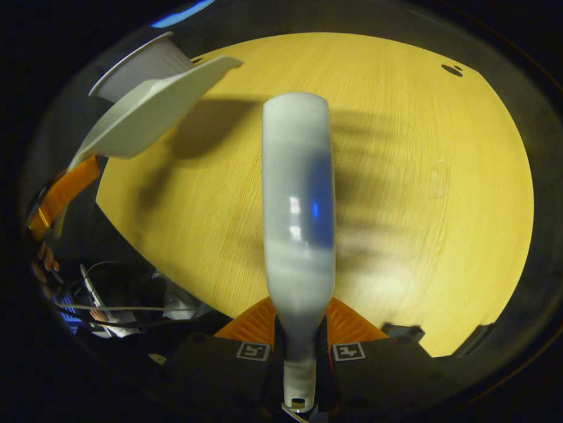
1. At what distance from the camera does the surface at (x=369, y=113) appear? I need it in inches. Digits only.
7.3
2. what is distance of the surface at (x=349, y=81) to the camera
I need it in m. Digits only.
0.195
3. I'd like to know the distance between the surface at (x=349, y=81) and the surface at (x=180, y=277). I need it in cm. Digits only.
42.6
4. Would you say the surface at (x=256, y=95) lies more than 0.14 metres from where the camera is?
yes
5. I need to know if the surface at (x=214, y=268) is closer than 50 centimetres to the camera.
yes
